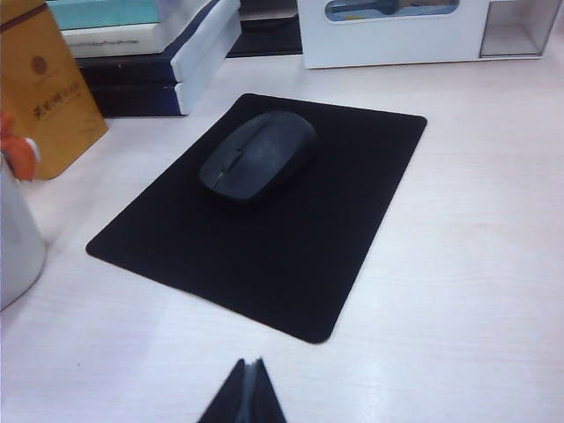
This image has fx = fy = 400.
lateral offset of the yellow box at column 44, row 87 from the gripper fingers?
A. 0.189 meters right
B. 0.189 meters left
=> B
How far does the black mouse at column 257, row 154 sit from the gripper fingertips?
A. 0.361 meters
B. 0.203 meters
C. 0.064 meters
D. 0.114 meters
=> B
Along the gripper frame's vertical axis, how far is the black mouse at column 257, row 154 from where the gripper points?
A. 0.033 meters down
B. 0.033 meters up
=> A
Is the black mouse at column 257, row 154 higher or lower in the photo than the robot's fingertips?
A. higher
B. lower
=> A
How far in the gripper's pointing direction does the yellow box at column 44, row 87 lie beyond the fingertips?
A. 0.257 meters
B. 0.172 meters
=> A
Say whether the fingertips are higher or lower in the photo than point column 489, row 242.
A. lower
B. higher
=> A
